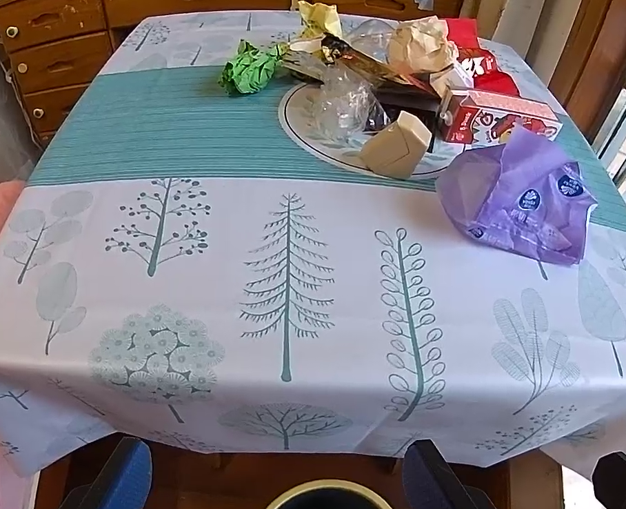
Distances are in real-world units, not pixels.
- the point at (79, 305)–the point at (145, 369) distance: 7.8 centimetres
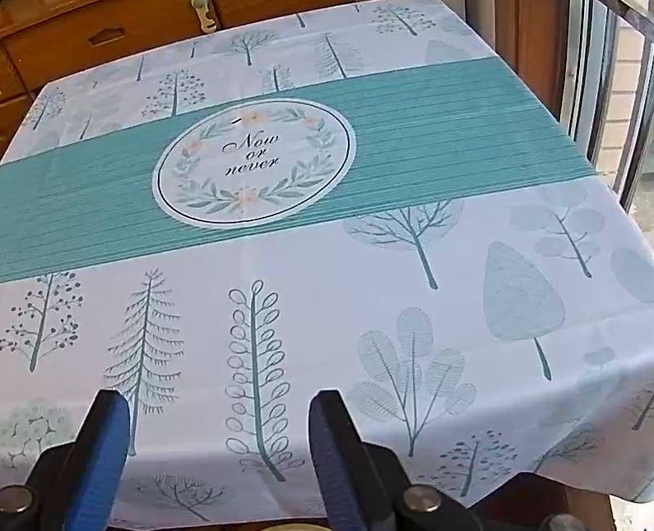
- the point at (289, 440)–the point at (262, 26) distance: 65.1 centimetres
